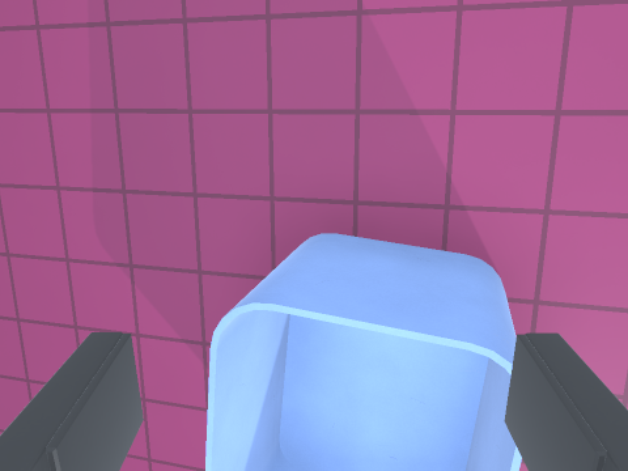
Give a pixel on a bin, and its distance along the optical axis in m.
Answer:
(359, 376), 0.254 m

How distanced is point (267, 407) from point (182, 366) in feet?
0.215

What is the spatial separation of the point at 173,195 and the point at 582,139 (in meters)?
0.184

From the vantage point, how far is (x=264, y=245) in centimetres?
25.3

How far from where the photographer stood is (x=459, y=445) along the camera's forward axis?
0.818ft

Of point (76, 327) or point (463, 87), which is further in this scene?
point (76, 327)

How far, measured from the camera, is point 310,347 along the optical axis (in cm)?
25.7

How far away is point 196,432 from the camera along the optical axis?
11.51 inches

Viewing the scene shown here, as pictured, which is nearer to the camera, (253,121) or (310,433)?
(253,121)

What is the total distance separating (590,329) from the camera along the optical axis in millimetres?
224

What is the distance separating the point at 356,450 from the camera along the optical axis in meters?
0.265

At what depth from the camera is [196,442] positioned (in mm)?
294

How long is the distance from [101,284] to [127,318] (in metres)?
0.023

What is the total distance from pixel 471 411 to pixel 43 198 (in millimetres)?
244

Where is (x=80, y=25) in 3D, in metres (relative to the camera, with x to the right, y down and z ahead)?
(-0.112, -0.101, 0.250)

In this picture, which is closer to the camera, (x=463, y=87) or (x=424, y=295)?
(x=424, y=295)

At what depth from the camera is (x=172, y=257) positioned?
268mm

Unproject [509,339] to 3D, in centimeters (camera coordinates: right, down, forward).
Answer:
(6.1, 3.2, 16.3)
